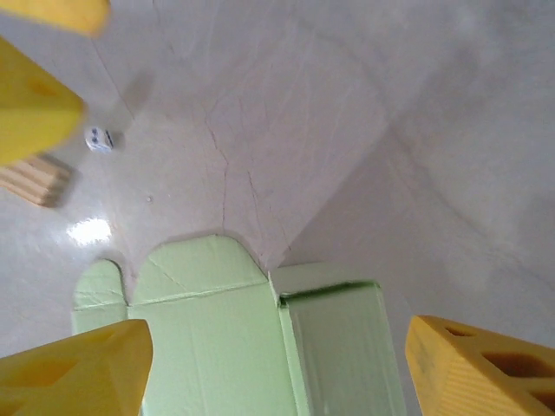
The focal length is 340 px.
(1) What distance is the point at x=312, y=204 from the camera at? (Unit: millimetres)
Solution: Estimated at 236 millimetres.
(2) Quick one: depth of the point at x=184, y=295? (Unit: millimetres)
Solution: Looks like 235 millimetres.
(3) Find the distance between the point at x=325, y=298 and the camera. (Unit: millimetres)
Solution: Depth: 130 millimetres.
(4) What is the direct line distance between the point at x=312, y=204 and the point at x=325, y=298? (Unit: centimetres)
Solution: Close to 11.2 centimetres.
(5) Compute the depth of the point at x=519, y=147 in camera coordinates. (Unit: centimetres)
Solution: Approximately 23.2 centimetres.
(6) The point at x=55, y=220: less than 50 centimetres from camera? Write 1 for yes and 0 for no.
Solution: 1
